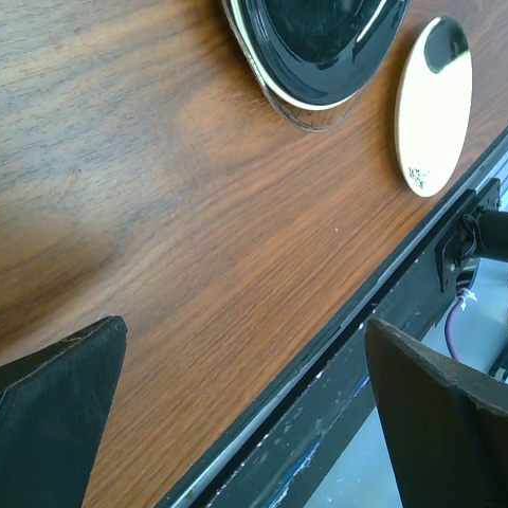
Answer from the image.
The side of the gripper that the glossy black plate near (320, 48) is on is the right.
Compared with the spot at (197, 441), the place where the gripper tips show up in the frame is higher.
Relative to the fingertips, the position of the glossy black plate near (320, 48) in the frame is higher.
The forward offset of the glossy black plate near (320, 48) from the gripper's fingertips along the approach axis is 6.2 in.
